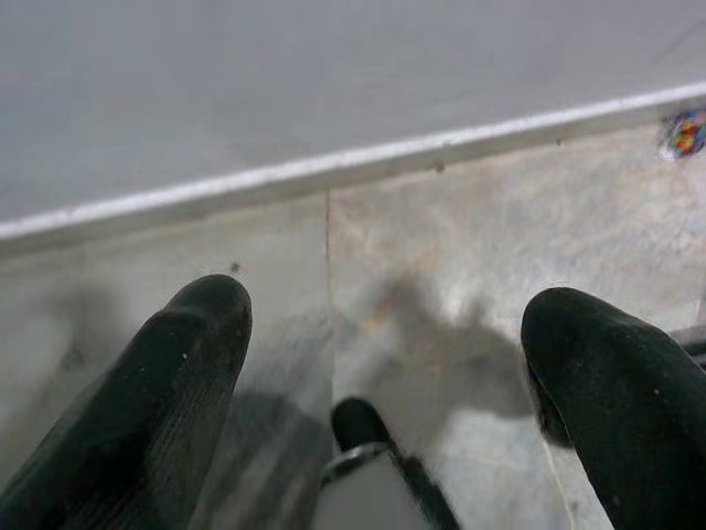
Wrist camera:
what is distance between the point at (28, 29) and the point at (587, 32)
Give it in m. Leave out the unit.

0.464

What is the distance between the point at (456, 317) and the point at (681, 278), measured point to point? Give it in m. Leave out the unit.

0.366

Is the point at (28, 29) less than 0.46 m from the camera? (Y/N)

Y

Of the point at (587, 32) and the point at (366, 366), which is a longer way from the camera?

point at (366, 366)

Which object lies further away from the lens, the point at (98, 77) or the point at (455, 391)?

point at (455, 391)

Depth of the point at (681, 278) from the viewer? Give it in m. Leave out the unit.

0.697

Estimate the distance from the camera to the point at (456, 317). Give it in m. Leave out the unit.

0.666

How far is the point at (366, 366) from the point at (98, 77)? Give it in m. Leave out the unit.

0.472

